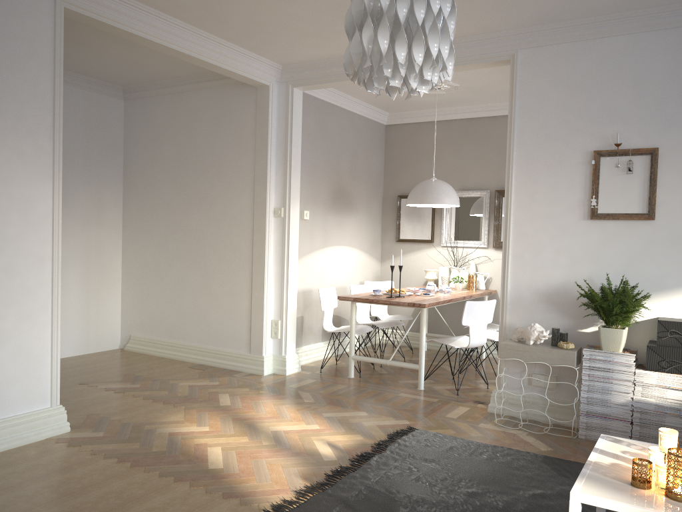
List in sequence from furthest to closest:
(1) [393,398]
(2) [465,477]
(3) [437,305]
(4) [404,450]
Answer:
(3) [437,305], (1) [393,398], (4) [404,450], (2) [465,477]

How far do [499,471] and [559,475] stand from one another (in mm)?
325

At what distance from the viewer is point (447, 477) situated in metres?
3.15

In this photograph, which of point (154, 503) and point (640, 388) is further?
point (640, 388)

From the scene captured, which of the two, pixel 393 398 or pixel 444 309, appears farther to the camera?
pixel 444 309

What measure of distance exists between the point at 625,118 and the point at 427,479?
8.79ft

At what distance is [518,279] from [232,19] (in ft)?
9.09

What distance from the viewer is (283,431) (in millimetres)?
3842

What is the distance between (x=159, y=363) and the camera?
18.8ft

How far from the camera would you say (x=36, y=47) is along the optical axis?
345 centimetres

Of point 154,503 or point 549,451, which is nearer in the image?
point 154,503

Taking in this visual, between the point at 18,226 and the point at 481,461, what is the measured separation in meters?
2.99

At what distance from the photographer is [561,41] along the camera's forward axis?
4.11 m

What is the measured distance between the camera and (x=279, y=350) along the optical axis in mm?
5469

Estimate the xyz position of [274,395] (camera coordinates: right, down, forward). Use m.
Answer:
(-0.53, 1.03, 4.71)

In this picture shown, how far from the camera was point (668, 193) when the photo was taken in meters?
3.81

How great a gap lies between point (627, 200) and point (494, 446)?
1844 millimetres

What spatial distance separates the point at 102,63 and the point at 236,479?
4071 millimetres

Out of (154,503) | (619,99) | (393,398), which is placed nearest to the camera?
(154,503)

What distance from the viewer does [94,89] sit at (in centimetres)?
599

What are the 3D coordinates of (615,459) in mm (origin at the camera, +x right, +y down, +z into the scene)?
(981, 692, 2113)

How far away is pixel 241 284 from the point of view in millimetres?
5524

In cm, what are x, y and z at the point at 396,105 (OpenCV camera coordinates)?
(63, -180, 665)
